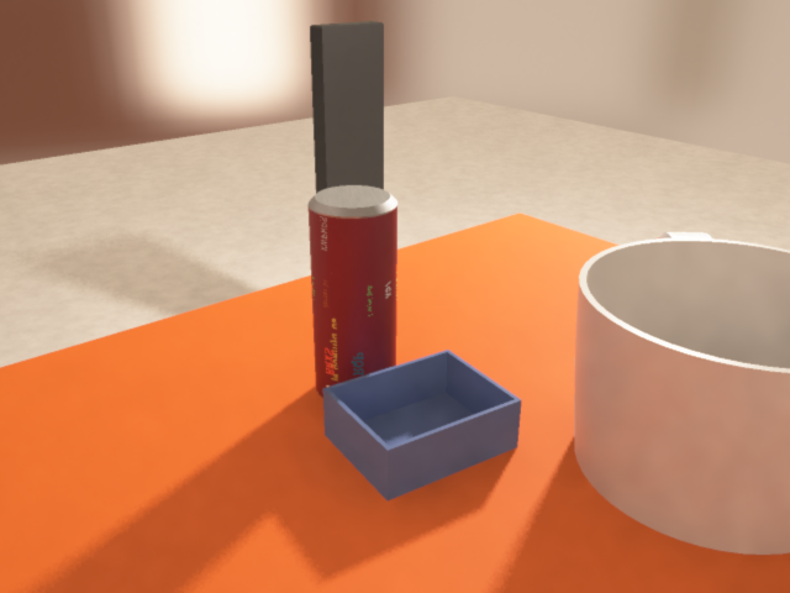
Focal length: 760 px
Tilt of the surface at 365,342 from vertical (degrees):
0
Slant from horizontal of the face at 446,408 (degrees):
0
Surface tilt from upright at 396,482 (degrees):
0
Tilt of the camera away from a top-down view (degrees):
65
